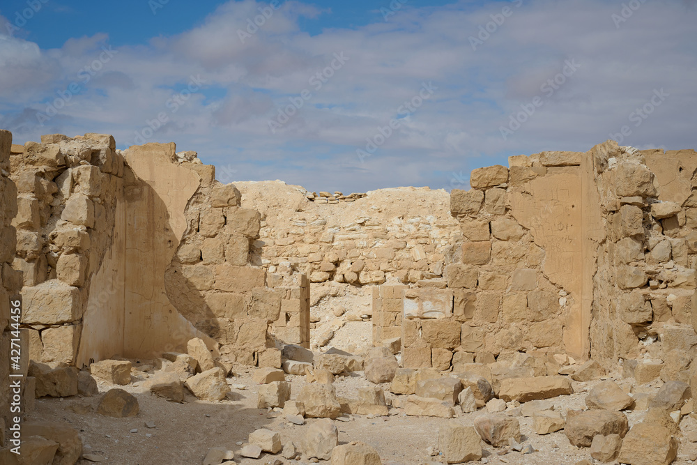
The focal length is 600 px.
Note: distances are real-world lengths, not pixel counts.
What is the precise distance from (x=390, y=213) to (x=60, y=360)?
530 inches

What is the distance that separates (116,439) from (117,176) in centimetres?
379

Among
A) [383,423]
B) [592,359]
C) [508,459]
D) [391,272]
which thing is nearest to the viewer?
[508,459]

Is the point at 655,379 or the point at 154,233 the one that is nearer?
the point at 655,379

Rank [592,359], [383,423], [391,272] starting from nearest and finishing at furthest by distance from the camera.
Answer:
[383,423], [592,359], [391,272]

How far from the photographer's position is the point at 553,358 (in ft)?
23.0

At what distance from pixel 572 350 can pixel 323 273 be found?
10.3m

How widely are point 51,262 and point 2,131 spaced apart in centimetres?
219

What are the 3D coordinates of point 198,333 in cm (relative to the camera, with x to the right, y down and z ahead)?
(-186, 125, 741)

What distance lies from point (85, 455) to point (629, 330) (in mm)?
4936

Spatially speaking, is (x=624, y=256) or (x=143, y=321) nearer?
(x=624, y=256)

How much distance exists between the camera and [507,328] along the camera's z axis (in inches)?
280

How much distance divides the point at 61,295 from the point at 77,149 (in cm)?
177

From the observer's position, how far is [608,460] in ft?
14.4

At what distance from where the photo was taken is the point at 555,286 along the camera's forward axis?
7141mm

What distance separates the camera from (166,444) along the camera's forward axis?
4695 millimetres

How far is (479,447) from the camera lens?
4.63 meters

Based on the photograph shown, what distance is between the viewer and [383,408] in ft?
19.7

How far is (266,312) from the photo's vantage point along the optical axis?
7.52 meters

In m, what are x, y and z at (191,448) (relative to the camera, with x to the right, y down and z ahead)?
(-1.24, 1.70, 4.70)

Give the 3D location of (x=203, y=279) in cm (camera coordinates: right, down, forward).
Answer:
(-182, 60, 752)

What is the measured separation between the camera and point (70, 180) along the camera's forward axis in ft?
20.9
